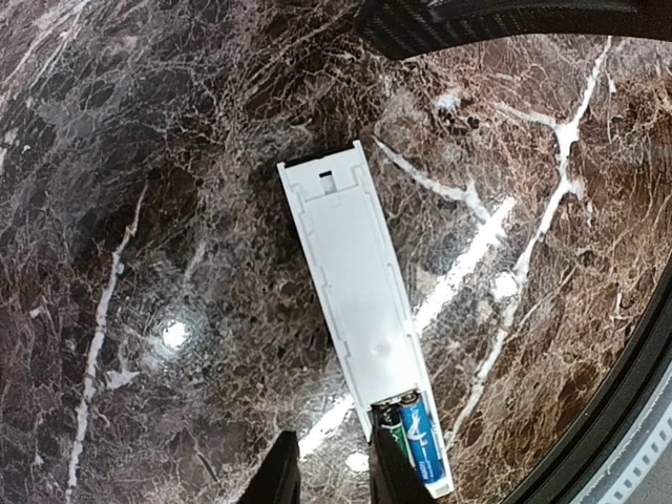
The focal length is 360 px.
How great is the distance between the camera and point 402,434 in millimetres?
124

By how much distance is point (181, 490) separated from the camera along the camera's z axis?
14.3cm

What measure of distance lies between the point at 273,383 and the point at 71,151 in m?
0.139

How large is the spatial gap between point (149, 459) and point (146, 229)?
11.1 cm

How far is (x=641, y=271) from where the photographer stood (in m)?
0.152

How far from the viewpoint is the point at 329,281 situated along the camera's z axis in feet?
0.389

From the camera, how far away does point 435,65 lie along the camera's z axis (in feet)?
0.460

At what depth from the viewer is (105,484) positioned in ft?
0.462

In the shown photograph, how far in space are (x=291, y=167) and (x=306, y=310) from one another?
0.057m

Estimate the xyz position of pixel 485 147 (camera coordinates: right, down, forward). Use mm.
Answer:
(70, -46, 143)

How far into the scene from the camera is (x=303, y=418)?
14.4cm

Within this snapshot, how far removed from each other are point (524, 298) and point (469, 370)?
0.135 feet

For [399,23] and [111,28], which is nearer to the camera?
[399,23]

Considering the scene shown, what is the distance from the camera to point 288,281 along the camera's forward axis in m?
0.141

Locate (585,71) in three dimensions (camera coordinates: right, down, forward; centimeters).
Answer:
(14.1, -9.9, 14.5)

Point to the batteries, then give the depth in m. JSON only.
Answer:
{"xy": [418, 439], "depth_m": 0.125}

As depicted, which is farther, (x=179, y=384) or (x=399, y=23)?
(x=179, y=384)
